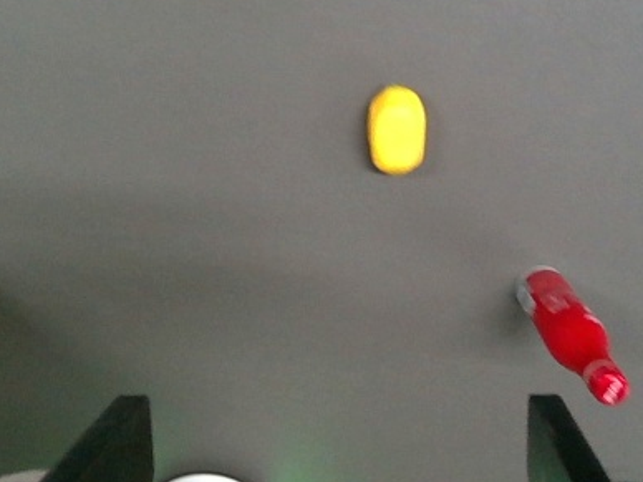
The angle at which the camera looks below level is 70°.
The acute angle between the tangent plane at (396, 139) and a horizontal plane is 5°.
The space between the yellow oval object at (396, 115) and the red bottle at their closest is 16.4 cm.
